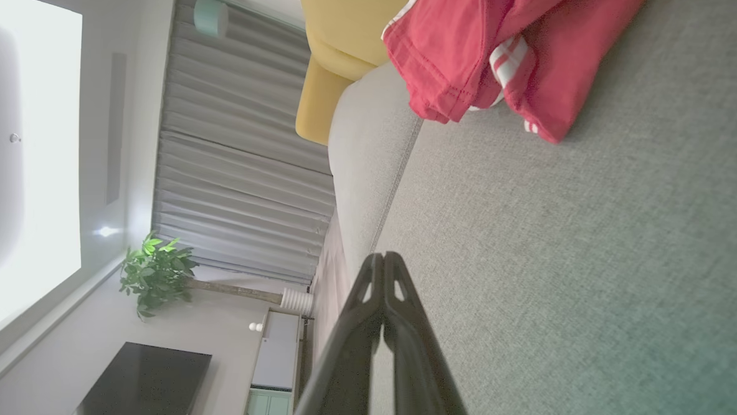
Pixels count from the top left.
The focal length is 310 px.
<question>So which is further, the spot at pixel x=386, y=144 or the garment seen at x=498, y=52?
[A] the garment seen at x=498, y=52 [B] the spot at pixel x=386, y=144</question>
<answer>[B] the spot at pixel x=386, y=144</answer>
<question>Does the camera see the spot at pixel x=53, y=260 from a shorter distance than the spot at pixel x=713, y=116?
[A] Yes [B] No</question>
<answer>[B] No</answer>
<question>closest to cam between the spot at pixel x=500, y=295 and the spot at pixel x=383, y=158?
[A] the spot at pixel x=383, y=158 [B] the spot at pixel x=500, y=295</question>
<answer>[B] the spot at pixel x=500, y=295</answer>
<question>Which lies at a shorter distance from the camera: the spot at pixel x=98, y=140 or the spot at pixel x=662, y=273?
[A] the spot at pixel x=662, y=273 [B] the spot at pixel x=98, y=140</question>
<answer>[A] the spot at pixel x=662, y=273</answer>
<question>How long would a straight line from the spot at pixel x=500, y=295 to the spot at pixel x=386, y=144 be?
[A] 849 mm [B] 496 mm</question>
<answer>[B] 496 mm</answer>
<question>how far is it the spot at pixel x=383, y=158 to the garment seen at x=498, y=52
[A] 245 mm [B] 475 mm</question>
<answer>[B] 475 mm</answer>
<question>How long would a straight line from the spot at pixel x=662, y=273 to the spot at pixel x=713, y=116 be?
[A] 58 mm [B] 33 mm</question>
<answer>[A] 58 mm</answer>
